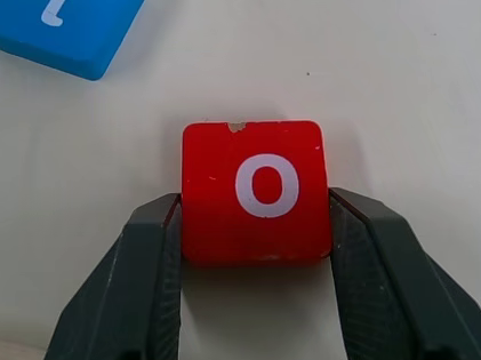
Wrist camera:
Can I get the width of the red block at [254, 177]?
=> 1.2 inches
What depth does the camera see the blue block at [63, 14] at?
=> 4.7 inches
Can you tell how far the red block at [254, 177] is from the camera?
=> 3.9 inches
